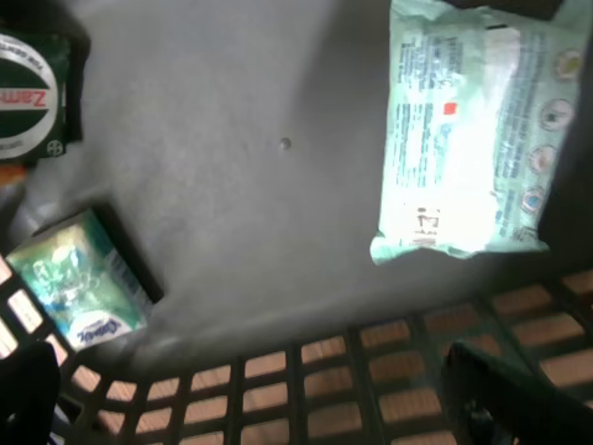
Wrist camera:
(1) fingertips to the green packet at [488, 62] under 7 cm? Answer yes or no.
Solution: no
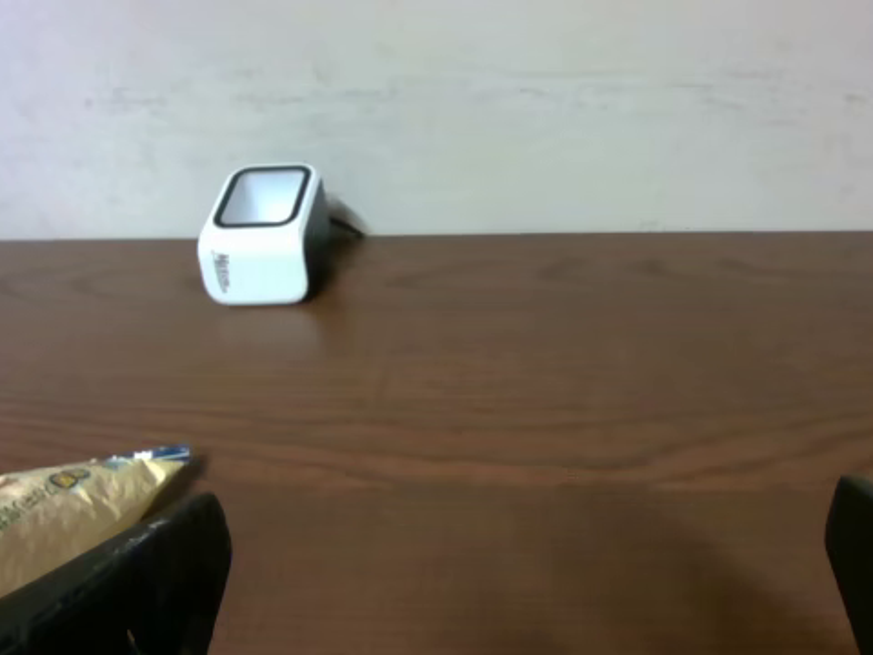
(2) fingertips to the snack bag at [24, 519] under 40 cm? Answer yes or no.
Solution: yes
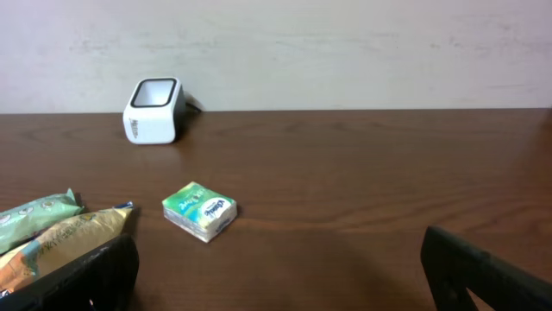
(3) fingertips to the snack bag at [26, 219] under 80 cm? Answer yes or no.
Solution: yes
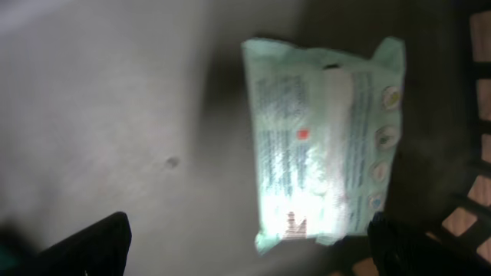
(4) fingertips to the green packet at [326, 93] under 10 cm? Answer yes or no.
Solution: yes
